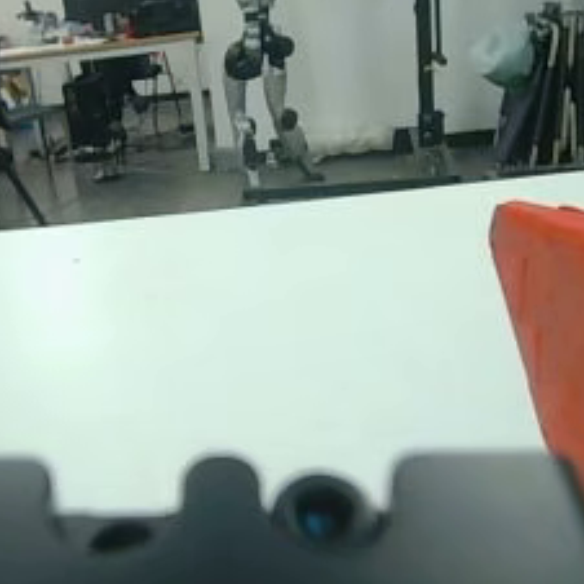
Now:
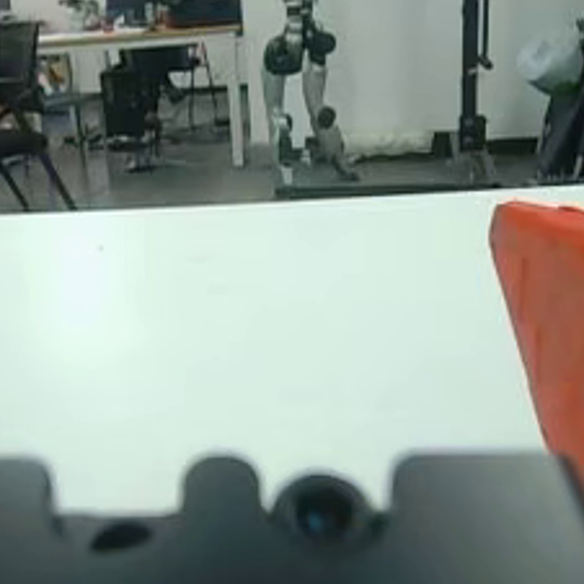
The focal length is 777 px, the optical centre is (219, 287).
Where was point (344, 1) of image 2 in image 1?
[301, 4]
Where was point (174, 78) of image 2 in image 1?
[137, 87]
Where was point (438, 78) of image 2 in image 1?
[395, 76]
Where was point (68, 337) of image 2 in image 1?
[50, 348]
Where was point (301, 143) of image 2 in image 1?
[265, 146]
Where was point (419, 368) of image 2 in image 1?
[379, 357]
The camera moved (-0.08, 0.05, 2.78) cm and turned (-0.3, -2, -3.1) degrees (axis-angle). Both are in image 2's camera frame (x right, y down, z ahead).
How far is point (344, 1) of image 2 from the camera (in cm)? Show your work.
In image 1: (301, 4)
Lens distortion: small
Corrected for the turn = (301, 4) rotated by (0.3, 2, 3.1) degrees = (344, 4)
Parallax in y = 4 - 1 = 3 px, too small to triangulate
Depth by eye ≈ 317.3 cm
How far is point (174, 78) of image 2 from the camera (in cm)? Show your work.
In image 1: (137, 87)
Lens distortion: small
Corrected for the turn = (137, 87) rotated by (0.3, 2, 3.1) degrees = (175, 80)
Parallax in y = 80 - 78 = 2 px, too small to triangulate
Depth by eye ≈ 394.5 cm
